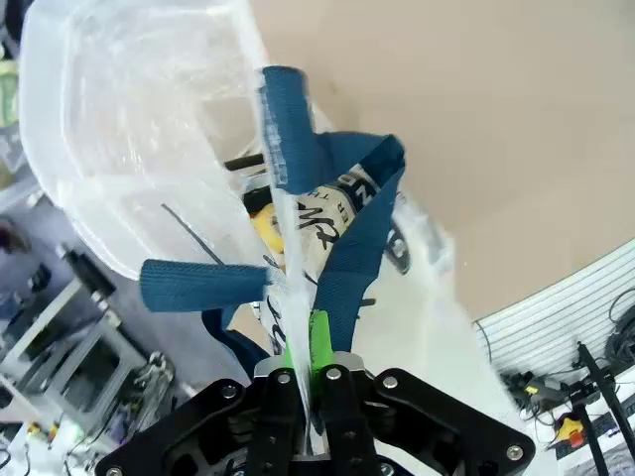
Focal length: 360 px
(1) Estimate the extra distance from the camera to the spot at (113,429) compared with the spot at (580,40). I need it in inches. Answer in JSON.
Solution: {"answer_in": 53.1}
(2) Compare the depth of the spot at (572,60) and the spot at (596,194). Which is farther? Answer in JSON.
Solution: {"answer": "spot at (596,194)"}
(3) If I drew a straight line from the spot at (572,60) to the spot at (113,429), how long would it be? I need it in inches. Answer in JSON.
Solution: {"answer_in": 94.2}
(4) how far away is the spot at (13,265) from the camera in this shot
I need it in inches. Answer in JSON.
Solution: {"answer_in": 76.8}
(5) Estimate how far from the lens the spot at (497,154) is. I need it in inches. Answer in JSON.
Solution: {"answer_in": 15.7}
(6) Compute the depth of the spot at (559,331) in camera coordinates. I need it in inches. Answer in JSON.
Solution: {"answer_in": 27.9}
